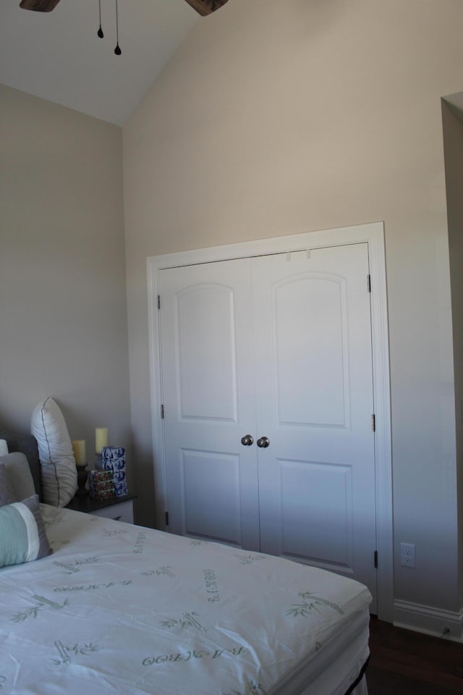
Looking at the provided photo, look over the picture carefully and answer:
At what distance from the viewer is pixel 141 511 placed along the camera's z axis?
12.4ft

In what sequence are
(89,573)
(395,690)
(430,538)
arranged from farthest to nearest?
(430,538) → (395,690) → (89,573)

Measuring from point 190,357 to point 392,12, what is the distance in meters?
2.14

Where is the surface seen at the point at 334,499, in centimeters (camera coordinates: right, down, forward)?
(55, 82, 297)

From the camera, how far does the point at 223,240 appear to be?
3.34 m

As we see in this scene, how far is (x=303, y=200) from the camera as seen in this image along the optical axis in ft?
9.91

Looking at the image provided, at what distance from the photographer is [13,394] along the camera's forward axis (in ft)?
9.94

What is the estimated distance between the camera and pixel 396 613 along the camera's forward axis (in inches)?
109

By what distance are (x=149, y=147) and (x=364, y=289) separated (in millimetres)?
1798

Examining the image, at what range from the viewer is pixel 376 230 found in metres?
2.79

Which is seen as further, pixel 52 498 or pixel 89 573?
pixel 52 498

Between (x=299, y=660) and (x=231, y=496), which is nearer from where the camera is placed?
(x=299, y=660)

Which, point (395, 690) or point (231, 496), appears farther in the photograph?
point (231, 496)

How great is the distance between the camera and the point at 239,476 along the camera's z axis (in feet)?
10.9

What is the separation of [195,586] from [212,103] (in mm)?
2774

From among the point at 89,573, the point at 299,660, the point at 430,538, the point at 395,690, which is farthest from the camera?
the point at 430,538

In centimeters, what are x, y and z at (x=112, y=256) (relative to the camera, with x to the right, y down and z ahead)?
(-80, -61, 370)

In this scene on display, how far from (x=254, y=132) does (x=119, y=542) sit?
7.64 ft

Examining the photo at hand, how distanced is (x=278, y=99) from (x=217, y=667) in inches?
111

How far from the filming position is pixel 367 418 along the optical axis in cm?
285

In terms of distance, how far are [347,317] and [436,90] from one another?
1148 millimetres

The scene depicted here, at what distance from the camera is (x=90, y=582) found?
5.85ft

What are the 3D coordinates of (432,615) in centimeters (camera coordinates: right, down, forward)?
(97, 130, 268)
